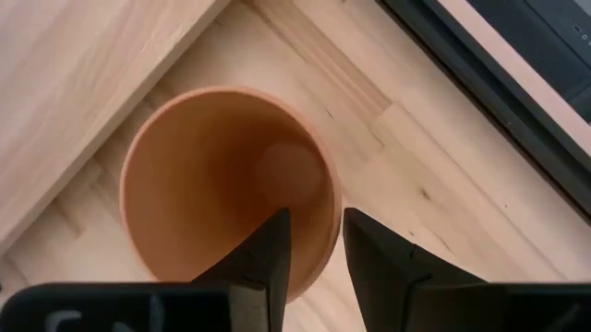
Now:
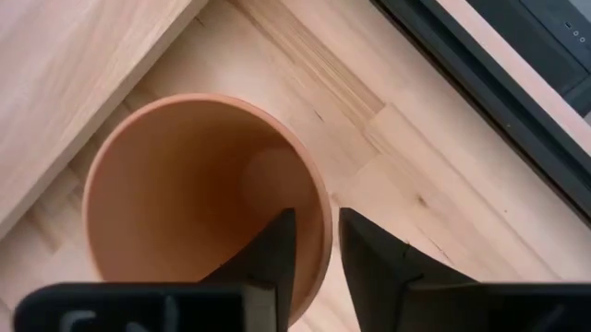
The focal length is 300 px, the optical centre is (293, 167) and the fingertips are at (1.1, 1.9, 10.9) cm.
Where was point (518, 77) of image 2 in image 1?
[519, 77]
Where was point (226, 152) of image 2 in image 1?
[243, 142]
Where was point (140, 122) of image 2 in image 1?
[164, 116]
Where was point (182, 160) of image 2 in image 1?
[206, 147]
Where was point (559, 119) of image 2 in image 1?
[559, 120]
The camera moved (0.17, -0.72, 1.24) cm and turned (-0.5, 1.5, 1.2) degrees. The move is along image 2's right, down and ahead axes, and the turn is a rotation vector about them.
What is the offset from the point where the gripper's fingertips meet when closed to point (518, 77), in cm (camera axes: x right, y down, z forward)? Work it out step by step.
Match in image 1: (519, 77)
Lens distortion: small, but the point shifts too little to triangulate reliably
Depth ≈ 18.0 cm
Right of the camera ≈ 13.7 cm
Down from the camera ≈ -5.5 cm
Offset = (right, down, depth) - fingertips = (13.7, -5.5, 18.0) - (1.1, 1.9, 10.9) = (12.6, -7.4, 7.1) cm
Between the fingers? no
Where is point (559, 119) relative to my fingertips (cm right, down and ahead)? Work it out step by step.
Match in image 1: (559, 120)
Lens distortion: small
With the camera's turn undone = (559, 120) rotated by (0.5, -1.5, -1.2) degrees = (545, 113)
Disparity in x = 545 - 559 = -14 px
Pixels from centre = 545 - 293 = 252 px
Depth = (focal length × move right - pixels from centre × move ahead) / disparity = (300 × 0.17 - 252 × 1.24) / (-14) = (51 - 312.48) / (-14) = -261.48 / (-14) = 18.7 cm
Right of the camera ≈ 16.8 cm
Down from the camera ≈ -3.0 cm
Offset = (right, down, depth) - fingertips = (16.8, -3.0, 18.7) - (1.1, 1.9, 10.9) = (15.7, -4.9, 7.8) cm
Between the fingers? no
